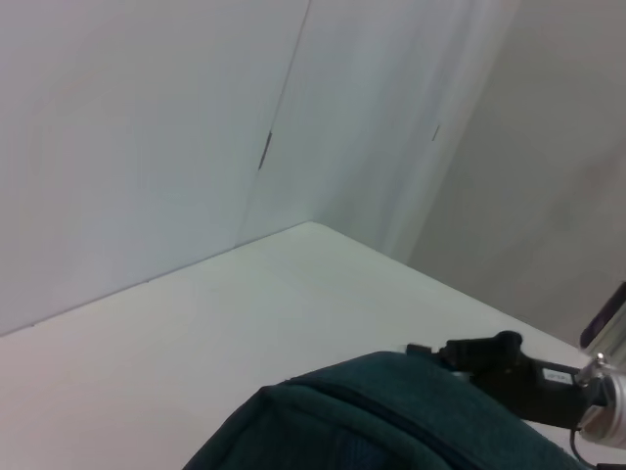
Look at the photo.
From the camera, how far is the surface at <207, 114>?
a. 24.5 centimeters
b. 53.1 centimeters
b.

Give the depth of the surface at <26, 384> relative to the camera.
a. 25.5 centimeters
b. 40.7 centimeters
b.

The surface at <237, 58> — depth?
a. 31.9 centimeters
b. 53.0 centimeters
b.

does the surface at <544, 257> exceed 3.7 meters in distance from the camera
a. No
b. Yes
a.

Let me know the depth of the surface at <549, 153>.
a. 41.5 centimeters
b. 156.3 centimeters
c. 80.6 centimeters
b.

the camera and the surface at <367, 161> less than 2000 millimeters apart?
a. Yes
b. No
a.

